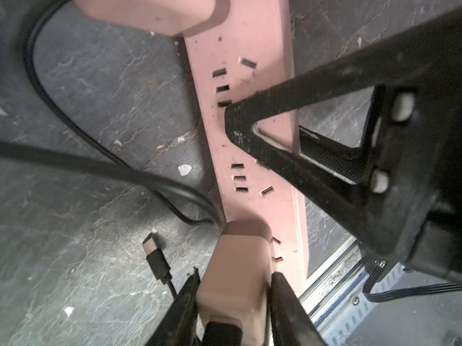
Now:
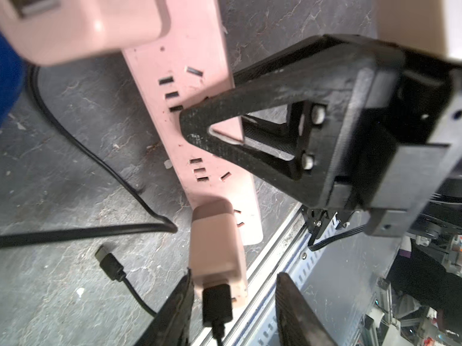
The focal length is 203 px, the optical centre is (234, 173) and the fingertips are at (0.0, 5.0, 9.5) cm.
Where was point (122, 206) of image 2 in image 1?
[122, 217]
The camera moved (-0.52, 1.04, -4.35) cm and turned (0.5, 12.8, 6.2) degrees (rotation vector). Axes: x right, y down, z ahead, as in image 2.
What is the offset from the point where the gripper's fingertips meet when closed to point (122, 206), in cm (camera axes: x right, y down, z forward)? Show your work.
In image 1: (122, 217)
Lens distortion: small
Corrected for the turn = (122, 217) rotated by (-0.5, -12.8, -6.2) degrees = (60, 243)
Parallax in x = 60 − 122 = -62 px
Pixels from centre = 60 − 234 = -174 px
Depth = (focal length × move right − pixels from centre × move ahead) / parallax = (203 × (-0.52) − (-174) × (-4.35)) / (-62) = (-105.56 − 756.9) / (-62) = -862.46 / (-62) = 13.9 cm
Right of the camera = (x − centre x) × depth / focal length = (122 − 234) × 13.9 / 203 = -7.7 cm
Down from the camera = (y − centre y) × depth / focal length = (206 − 173) × 13.9 / 203 = 2.3 cm
Offset = (right, down, depth) − fingertips = (-7.7, 2.3, 13.9) − (0.0, 5.0, 9.5) = (-7.7, -2.7, 4.4) cm
Is that point where the fingertips would close? no
